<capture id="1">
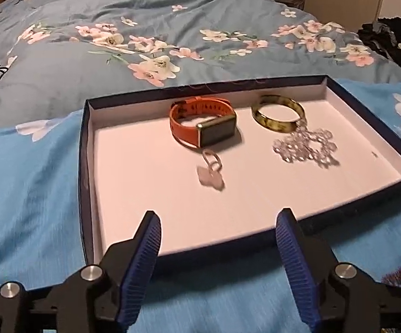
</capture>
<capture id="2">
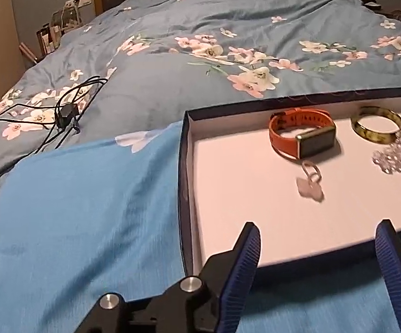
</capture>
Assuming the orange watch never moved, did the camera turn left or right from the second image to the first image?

right

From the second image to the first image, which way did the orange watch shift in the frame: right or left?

left

